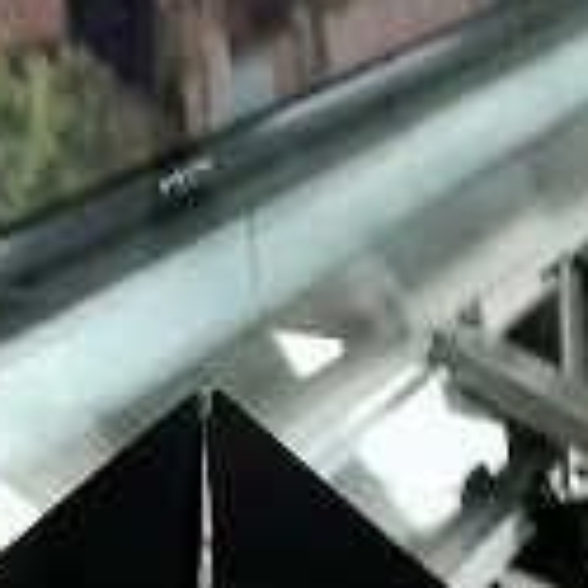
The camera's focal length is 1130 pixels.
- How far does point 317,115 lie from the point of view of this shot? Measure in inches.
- about 18.2 in
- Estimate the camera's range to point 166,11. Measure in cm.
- about 38.9 cm
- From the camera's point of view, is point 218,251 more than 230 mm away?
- yes
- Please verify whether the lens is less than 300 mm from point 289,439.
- no
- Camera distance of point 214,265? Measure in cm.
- about 42.8 cm
